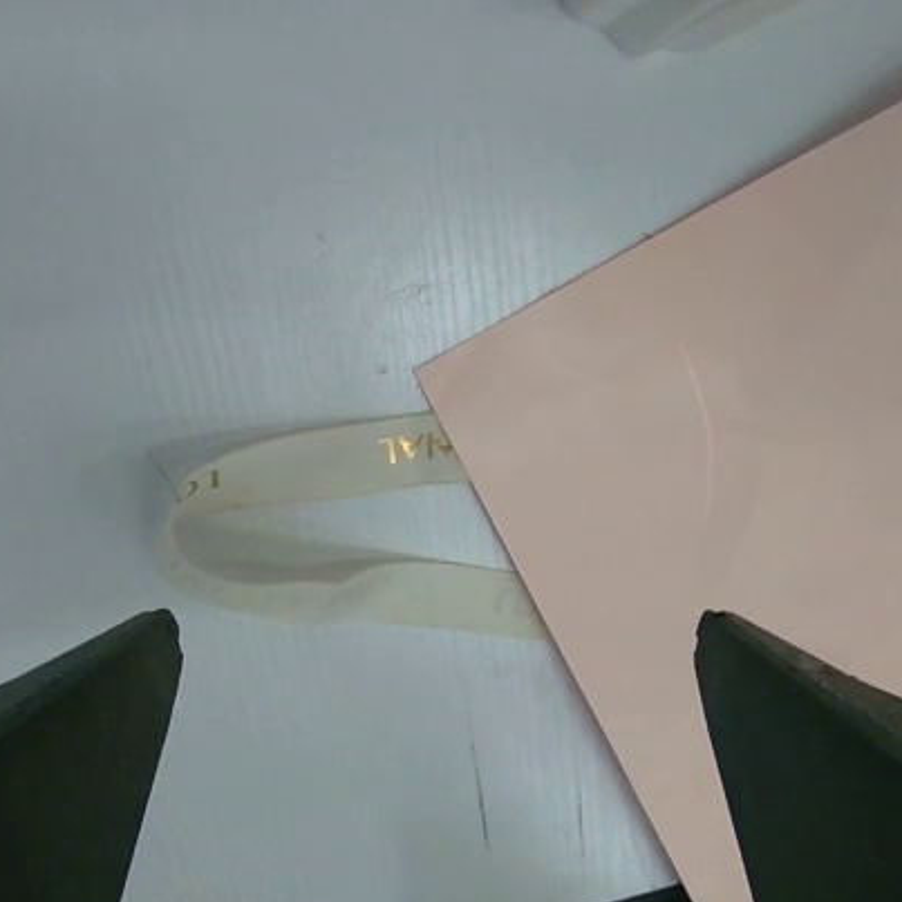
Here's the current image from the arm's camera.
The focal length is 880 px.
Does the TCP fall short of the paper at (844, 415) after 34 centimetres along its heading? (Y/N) N.
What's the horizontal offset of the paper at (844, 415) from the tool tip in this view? Right by 0.155 metres.
